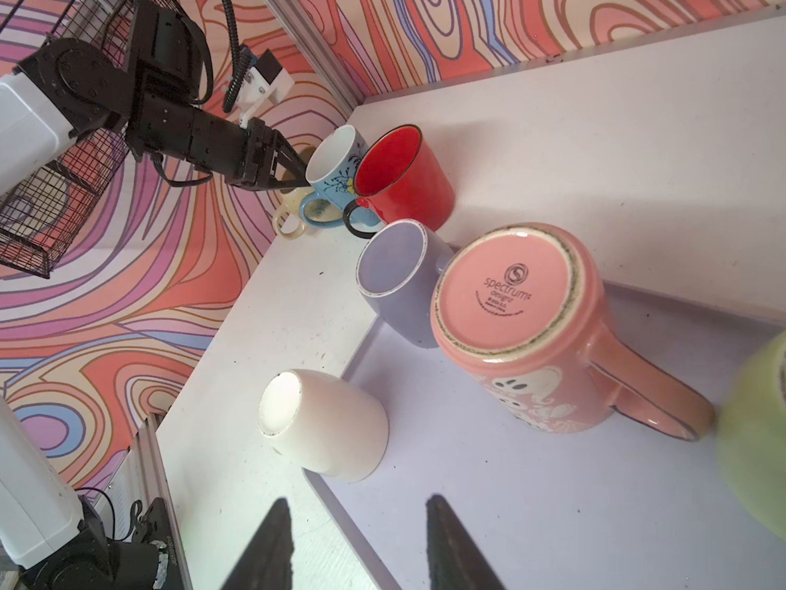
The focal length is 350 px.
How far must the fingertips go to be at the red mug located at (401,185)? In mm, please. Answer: 316 millimeters
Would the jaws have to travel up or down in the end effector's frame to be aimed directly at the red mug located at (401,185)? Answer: up
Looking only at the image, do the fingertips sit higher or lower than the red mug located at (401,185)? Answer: lower
